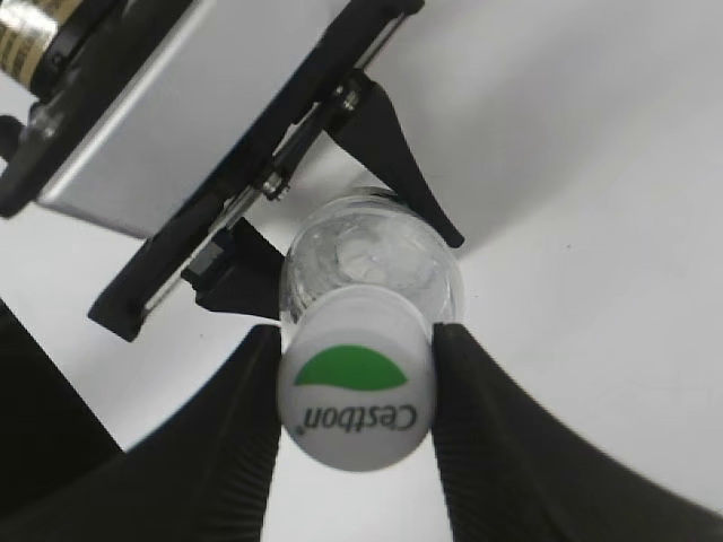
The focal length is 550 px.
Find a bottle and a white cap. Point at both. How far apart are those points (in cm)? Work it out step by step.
Bottle: at (369, 420), depth ≈ 10.4 cm
White cap: at (357, 381), depth ≈ 10.2 cm
Offset in the image plane ≈ 0.8 cm
Depth offset = 10.4 − 10.2 = 0.2 cm
Total distance = √(offset in the image plane² + depth offset²) = √(0.8² + 0.2²) = 0.8 cm
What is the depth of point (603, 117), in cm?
26.1
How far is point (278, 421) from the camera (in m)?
0.110
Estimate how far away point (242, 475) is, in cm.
8.3
